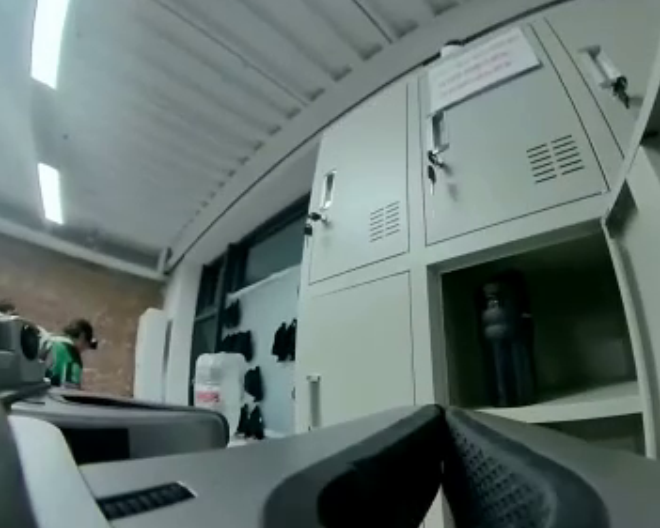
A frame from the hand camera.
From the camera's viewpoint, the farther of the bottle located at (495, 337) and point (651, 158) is the bottle located at (495, 337).
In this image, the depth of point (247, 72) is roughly 1.81 metres.
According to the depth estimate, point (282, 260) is 2.62 metres from the camera.
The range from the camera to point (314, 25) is 1.45 metres.
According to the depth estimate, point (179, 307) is 3.95 metres from the camera.
